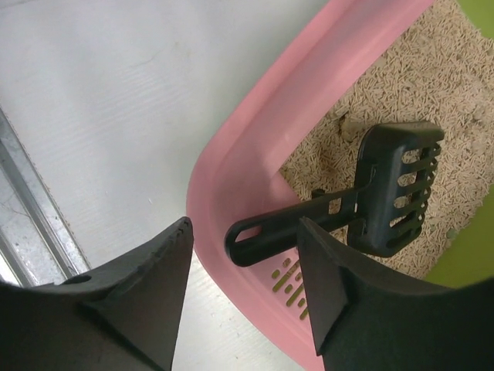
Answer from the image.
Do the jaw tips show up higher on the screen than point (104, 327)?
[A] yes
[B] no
[A] yes
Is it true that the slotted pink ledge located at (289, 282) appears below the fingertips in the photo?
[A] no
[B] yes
[B] yes
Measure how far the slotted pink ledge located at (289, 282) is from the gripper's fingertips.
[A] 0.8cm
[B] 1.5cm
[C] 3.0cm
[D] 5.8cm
[D] 5.8cm
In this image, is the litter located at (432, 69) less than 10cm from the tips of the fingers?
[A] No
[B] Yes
[A] No
